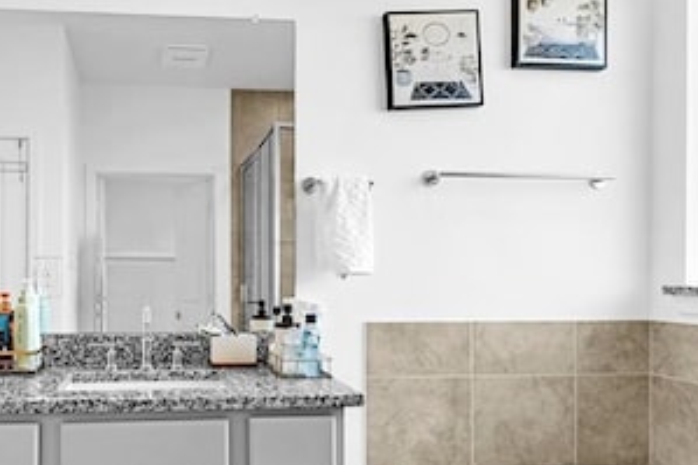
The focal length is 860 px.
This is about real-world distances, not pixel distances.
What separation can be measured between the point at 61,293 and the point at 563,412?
5.40ft

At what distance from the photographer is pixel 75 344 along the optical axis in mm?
2451

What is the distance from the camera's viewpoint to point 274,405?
6.52 ft

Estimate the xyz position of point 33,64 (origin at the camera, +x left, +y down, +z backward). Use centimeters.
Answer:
(94, -50, -248)

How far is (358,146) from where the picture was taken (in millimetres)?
2755

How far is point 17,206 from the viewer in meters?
2.44

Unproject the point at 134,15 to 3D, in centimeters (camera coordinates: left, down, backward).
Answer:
(65, -66, -256)

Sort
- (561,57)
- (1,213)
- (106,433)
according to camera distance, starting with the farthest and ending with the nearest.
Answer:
(561,57)
(1,213)
(106,433)

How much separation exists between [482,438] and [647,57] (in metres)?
1.35

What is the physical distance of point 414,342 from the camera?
278cm

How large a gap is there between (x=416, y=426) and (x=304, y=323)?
1.96ft

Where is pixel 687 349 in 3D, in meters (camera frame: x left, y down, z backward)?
(-1.01, 0.36, -2.80)

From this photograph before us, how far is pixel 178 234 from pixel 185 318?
0.26 m

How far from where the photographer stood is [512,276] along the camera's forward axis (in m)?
2.88

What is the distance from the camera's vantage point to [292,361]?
2372mm

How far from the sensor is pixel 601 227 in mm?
2974

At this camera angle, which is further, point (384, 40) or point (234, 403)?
point (384, 40)

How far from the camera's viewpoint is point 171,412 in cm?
192

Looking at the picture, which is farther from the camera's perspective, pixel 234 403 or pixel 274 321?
pixel 274 321

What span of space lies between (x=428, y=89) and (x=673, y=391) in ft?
3.97

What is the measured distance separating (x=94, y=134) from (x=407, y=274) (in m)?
1.08

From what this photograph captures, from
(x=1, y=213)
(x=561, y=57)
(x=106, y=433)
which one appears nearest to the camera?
(x=106, y=433)

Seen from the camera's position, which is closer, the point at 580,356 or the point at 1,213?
the point at 1,213
